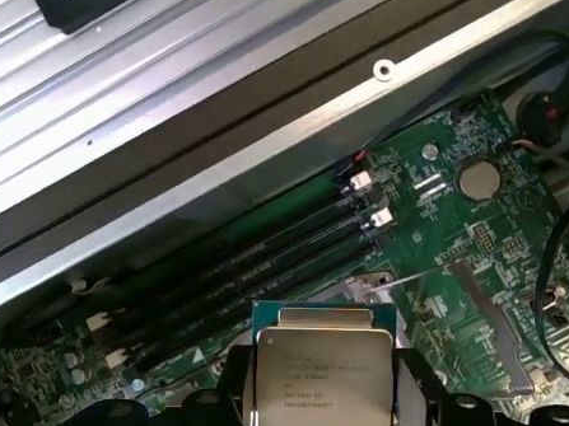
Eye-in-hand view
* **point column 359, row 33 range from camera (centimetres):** 11
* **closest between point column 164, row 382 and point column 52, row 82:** point column 164, row 382
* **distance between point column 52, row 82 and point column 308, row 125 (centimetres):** 25
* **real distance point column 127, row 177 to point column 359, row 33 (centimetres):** 6
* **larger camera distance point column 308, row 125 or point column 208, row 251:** point column 208, row 251
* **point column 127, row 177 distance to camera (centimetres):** 11
